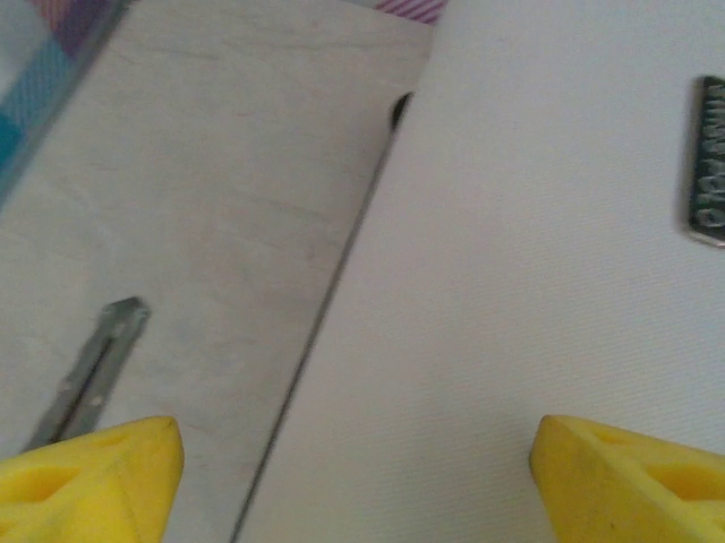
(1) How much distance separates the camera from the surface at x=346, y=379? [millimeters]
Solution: 106 millimeters.
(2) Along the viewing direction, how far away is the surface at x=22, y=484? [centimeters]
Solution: 6.9 centimeters.
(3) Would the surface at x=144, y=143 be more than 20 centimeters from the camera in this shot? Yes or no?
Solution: Yes.
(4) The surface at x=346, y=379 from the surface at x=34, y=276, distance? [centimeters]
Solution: 30.1 centimeters.
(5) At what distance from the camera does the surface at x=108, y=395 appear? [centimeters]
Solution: 28.5 centimeters.
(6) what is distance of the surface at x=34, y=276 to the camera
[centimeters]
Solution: 30.8 centimeters.
